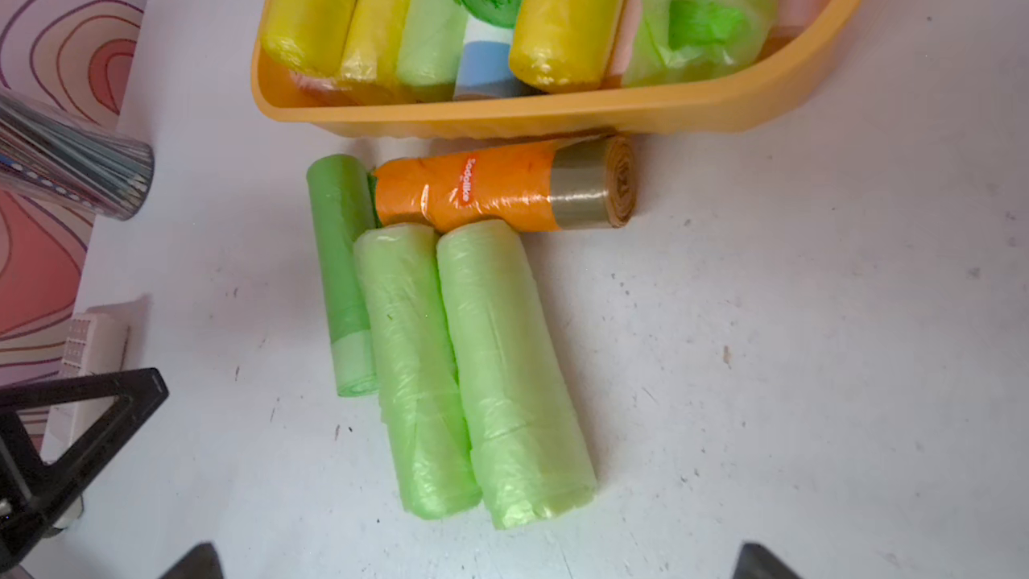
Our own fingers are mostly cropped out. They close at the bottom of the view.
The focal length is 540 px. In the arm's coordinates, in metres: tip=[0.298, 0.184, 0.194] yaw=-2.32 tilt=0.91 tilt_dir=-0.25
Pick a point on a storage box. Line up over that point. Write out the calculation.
Storage box: pixel (522, 118)
Going straight down, the gripper lands at: (689, 499)
Error right in the picture ≈ -0.045 m
Error up in the picture ≈ 0.158 m
Picture right, in the arm's axes = (cos(yaw), sin(yaw)) = (cos(-2.32), sin(-2.32)) = (-0.681, -0.732)
Picture up, in the arm's axes = (-sin(yaw), cos(yaw)) = (0.732, -0.681)
Move = error right × picture right + error up × picture up = -0.045 × (-0.681, -0.732) + 0.158 × (0.732, -0.681) = (0.146, -0.075) m
Target = tip + move = (0.298, 0.184) + (0.146, -0.075) = (0.444, 0.109) m
Distance to move = √(0.146² + (-0.075)²) = 0.164 m
Already lined up (within 0.02 m)? 0.164 ≥ 0.02, so no
